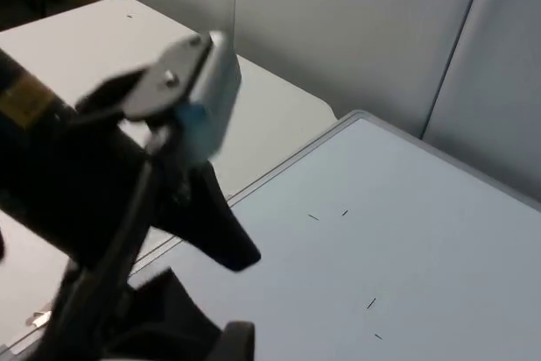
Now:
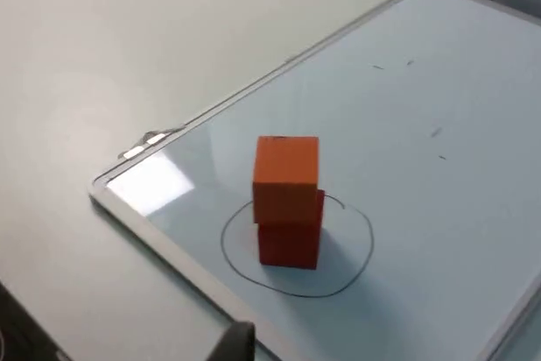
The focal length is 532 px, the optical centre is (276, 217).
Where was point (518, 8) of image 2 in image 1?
[448, 151]
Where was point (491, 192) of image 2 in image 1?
out of view
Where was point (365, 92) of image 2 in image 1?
[300, 247]
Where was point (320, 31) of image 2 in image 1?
[257, 167]
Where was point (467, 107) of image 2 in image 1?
[399, 271]
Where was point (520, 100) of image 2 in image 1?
[450, 264]
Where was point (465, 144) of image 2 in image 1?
[398, 318]
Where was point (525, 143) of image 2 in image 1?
[456, 318]
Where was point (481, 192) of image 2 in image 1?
out of view
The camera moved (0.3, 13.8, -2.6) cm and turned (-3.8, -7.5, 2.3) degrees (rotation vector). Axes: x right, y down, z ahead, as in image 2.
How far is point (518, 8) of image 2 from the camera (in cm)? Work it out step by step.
Same point in image 1: (448, 151)
Lens distortion: small
With the camera's turn undone = (448, 151) rotated by (3.8, 7.5, -2.3) degrees = (528, 101)
Parallax in y = 101 − 8 = 93 px
Pixels from centre = 101 − 217 = -116 px
Depth = (focal length × move down − pixels from centre × move ahead) / parallax = (532 × 13.8 − (-116) × (-2.6)) / 93 = (7341.6 − 301.6) / 93 = 7040 / 93 = 75.7 cm
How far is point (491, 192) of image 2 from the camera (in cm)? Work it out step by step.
Same point in image 1: out of view, so can't triangulate
Depth by eye ≈ 51.9 cm
